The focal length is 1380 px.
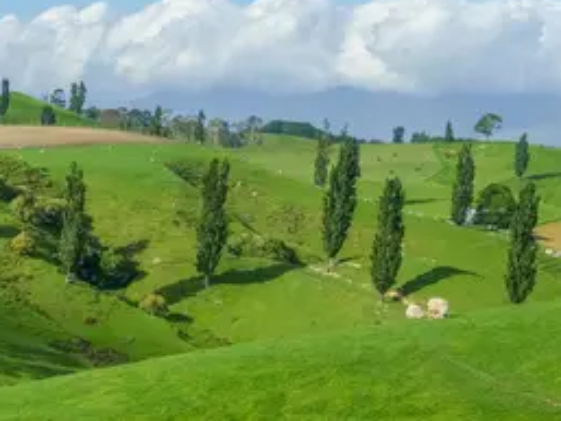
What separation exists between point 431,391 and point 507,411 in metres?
3.13

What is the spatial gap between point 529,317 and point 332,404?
13.6m

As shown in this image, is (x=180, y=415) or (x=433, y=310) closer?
(x=180, y=415)

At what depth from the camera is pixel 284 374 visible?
49.2 meters

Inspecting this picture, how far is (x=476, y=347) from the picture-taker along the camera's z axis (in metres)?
52.2

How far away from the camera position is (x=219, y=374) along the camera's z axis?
49.7 meters

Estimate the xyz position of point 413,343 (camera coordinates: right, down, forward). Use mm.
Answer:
(5120, 5134, 52956)

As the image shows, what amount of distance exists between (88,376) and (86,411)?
26.9ft

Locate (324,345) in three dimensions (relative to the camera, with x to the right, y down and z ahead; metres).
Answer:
(1.70, 5.24, 53.51)

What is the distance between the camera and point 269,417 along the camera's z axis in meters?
44.9

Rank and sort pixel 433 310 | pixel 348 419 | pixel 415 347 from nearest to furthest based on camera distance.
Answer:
pixel 348 419
pixel 415 347
pixel 433 310

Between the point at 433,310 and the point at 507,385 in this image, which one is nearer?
the point at 507,385

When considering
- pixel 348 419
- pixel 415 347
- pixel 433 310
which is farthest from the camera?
pixel 433 310

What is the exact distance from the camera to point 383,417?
1745 inches

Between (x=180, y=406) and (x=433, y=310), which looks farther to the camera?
(x=433, y=310)

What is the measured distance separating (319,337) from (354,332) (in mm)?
1470

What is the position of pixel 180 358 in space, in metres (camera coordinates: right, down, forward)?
(-3.99, 5.95, 55.99)

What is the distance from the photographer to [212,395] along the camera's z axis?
4713 cm

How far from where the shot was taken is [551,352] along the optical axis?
167 feet

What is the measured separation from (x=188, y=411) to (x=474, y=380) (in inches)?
399

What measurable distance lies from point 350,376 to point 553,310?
1272 centimetres

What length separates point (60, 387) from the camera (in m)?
51.7

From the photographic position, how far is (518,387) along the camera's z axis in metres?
47.5
